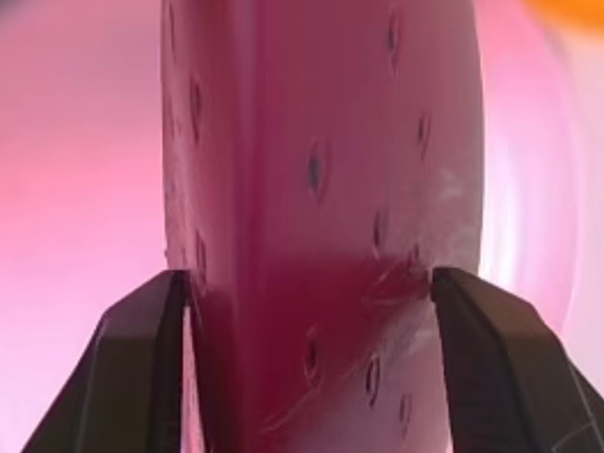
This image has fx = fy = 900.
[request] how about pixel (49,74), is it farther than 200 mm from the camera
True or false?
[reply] False.
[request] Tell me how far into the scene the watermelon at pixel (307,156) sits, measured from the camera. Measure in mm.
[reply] Around 91 mm.
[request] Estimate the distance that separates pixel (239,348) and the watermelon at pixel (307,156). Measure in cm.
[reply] Around 2.0 cm.
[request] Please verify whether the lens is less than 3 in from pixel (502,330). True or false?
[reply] False.
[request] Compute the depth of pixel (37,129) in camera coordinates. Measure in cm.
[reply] Around 16.9 cm.
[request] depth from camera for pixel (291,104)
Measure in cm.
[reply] Around 8.7 cm.
